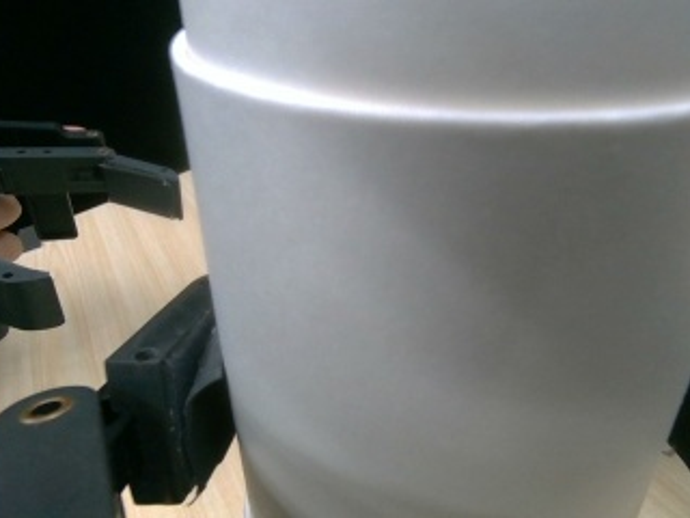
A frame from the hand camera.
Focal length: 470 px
Need to know the nearer one: the spot at pixel (440,316) or the spot at pixel (167,389). Answer in a sentence. Answer: Comparing the spot at pixel (440,316) with the spot at pixel (167,389), the nearer to the camera is the spot at pixel (440,316).
Compute the depth of the spot at pixel (91,152) in camera coordinates. Answer in a sentence. Answer: Measured from the camera, the spot at pixel (91,152) is 9.6 inches away.
Give the 3D distance separating the spot at pixel (11,236) and the spot at pixel (550,413). Answer in a sentence. Answer: The estimated distance from the spot at pixel (550,413) to the spot at pixel (11,236) is 11.4 inches.
I'd like to know the distance between the spot at pixel (128,294) and the spot at pixel (35,290). Answer in a sentence. Answer: The real-world distance between the spot at pixel (128,294) and the spot at pixel (35,290) is approximately 7.6 inches.
How much extra depth does the spot at pixel (128,294) have over the spot at pixel (550,413)? Answer in a sentence. Answer: The front-to-back separation from the spot at pixel (550,413) back to the spot at pixel (128,294) is 12.1 inches.
What distance separates the spot at pixel (91,152) from the spot at pixel (440,316)? Answer in a sentence. Answer: The actual distance between the spot at pixel (91,152) and the spot at pixel (440,316) is close to 9.9 inches.
Find the depth of the spot at pixel (11,236). Answer in a sentence. Answer: The scene depth at the spot at pixel (11,236) is 10.2 inches.
